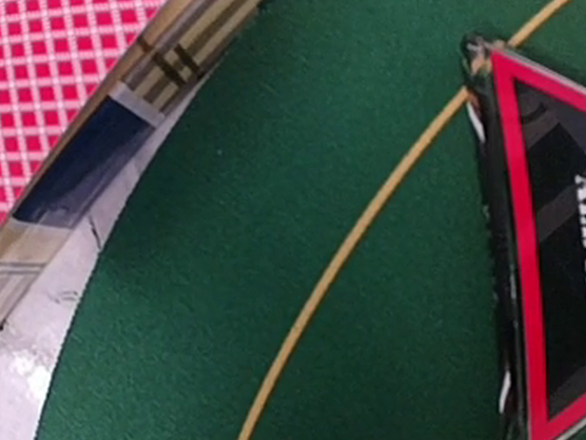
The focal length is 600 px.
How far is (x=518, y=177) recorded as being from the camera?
8.5 cm

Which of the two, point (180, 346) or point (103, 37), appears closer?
point (103, 37)

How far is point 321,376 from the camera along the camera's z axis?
0.096m

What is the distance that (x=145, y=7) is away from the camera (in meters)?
0.070

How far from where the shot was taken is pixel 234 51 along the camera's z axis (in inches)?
4.08

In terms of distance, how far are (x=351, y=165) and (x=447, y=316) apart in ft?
0.096

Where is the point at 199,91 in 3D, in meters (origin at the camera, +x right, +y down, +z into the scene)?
(-0.016, -0.023, 0.104)

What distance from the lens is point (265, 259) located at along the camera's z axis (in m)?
0.099

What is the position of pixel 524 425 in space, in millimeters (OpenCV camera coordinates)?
(35, 30, 82)

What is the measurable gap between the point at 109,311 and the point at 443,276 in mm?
58

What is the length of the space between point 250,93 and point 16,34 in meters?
0.042

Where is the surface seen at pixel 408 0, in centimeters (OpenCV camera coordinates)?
(2.0, -3.9, 10.1)

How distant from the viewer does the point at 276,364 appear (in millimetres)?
97

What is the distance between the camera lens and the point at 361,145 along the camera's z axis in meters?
0.099

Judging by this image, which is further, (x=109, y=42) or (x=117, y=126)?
(x=117, y=126)

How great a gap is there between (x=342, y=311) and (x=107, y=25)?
57 mm

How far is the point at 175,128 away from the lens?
0.104 meters

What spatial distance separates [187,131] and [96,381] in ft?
0.155

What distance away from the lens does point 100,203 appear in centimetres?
10.6
